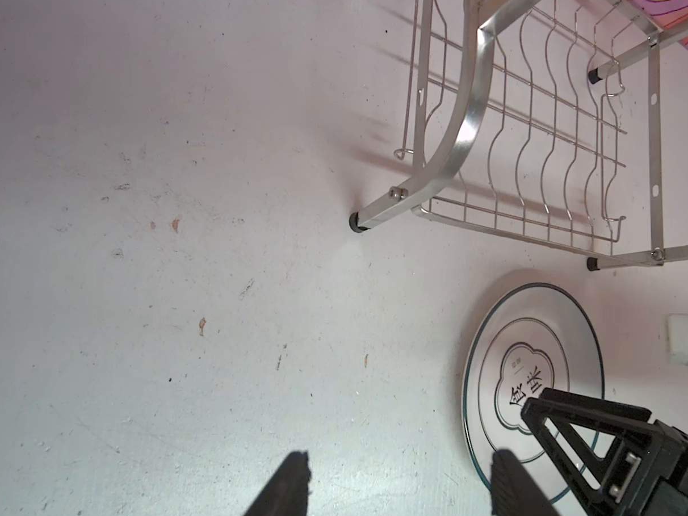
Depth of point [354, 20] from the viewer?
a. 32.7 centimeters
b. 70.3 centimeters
a. 32.7 centimeters
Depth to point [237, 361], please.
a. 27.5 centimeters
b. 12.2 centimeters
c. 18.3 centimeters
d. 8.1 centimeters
a. 27.5 centimeters
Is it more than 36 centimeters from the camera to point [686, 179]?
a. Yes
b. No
a. Yes
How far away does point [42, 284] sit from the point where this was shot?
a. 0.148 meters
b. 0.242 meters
b. 0.242 meters
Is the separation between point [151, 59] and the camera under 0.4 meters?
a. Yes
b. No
a. Yes
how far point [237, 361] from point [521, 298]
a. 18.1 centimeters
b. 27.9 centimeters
b. 27.9 centimeters
